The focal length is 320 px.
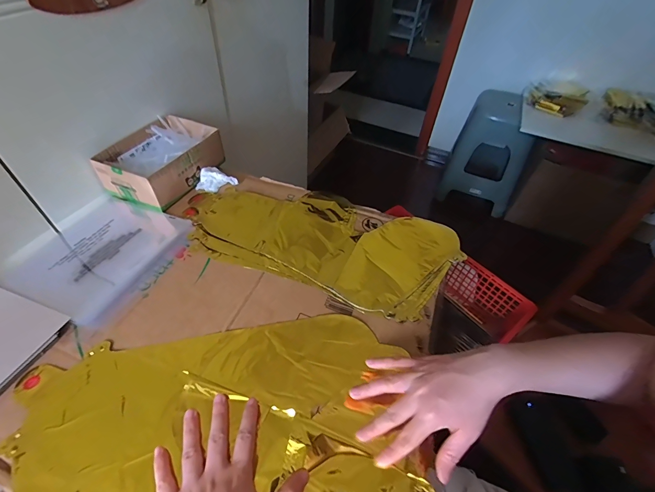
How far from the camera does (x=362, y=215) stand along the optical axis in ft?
1.89

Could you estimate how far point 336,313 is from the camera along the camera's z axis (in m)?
0.44

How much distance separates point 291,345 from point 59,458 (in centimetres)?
24.6

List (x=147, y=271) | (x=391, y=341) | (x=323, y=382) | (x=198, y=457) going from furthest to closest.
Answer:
(x=147, y=271)
(x=391, y=341)
(x=323, y=382)
(x=198, y=457)

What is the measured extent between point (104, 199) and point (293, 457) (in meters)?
0.53

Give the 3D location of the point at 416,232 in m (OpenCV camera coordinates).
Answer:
(0.149, -0.023, 0.543)

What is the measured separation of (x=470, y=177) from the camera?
1.81m

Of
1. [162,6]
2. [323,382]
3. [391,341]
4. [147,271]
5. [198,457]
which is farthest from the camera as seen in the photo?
[162,6]

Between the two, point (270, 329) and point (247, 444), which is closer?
point (247, 444)

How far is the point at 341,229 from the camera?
0.54 m

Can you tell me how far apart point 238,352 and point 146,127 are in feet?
1.51

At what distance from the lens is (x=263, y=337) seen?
1.337 feet

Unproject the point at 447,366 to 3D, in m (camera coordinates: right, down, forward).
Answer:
(0.125, 0.125, 0.338)

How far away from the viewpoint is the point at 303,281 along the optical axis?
1.549 feet

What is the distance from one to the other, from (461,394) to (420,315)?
143mm

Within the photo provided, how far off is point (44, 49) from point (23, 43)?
0.03 m

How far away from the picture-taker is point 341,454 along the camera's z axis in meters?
0.33

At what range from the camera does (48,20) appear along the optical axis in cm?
51.7

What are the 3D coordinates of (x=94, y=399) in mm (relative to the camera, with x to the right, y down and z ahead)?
(-252, 166, 351)

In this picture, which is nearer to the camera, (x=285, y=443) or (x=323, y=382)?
(x=285, y=443)

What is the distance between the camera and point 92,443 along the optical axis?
324 millimetres

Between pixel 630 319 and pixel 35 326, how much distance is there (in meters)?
1.18

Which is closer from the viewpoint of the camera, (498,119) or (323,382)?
(323,382)
